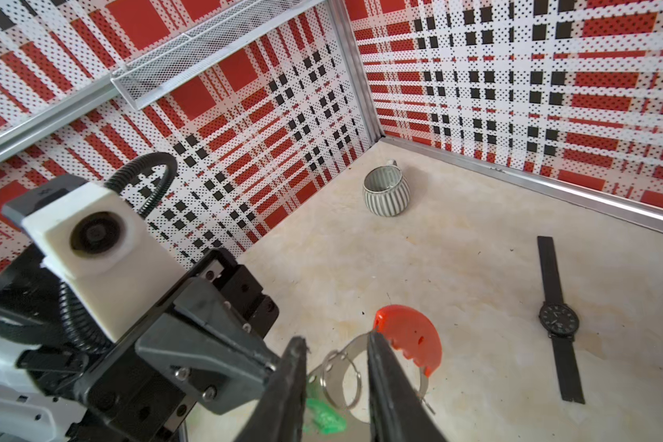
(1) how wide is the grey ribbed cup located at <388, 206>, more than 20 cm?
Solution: no
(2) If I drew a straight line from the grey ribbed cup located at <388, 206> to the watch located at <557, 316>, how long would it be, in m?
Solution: Looks like 0.307 m.
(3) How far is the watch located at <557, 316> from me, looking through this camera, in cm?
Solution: Depth: 34.9 cm.
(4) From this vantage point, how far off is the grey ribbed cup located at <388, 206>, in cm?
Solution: 55.7 cm or so.
